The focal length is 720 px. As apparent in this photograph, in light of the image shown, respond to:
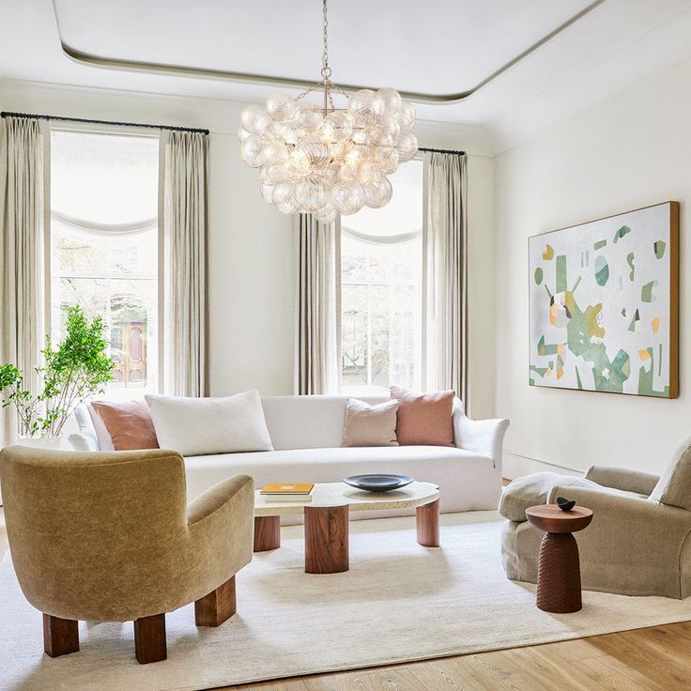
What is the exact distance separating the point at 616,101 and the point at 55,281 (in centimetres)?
428

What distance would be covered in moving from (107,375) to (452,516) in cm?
251

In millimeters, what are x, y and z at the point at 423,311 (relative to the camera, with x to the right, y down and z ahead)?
(687, -300, 6312)

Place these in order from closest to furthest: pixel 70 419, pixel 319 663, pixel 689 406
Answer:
pixel 319 663, pixel 689 406, pixel 70 419

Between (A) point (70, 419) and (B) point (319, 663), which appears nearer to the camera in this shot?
(B) point (319, 663)

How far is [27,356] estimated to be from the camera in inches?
206

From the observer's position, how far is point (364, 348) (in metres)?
6.28

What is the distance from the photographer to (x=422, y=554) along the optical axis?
3.90m

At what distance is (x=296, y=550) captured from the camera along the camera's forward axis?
4.01 metres

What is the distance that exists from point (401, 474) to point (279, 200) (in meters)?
1.97

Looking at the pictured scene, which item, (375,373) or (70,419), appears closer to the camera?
(70,419)

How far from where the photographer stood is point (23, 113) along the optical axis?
528 cm

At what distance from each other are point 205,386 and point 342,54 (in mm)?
2611

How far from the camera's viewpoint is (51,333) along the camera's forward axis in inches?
214

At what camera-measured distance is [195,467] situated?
439 cm

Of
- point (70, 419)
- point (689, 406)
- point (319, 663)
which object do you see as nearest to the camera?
point (319, 663)

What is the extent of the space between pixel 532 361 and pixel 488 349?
28.9 inches

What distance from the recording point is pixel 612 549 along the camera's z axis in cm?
316

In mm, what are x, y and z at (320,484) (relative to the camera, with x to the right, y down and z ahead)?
(-142, 793, 4098)

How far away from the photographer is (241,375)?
19.0 ft

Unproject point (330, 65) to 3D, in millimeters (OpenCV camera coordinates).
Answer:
(-102, -1956, 5027)

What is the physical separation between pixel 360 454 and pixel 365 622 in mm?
1910
